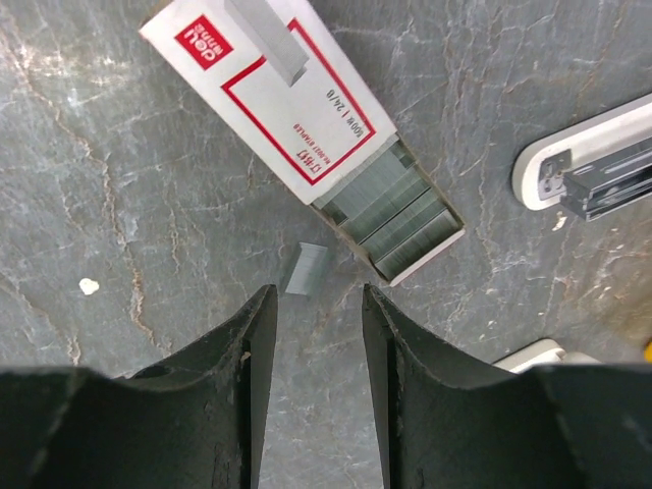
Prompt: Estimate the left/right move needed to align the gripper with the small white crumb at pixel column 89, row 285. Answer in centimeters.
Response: Probably 8 cm left.

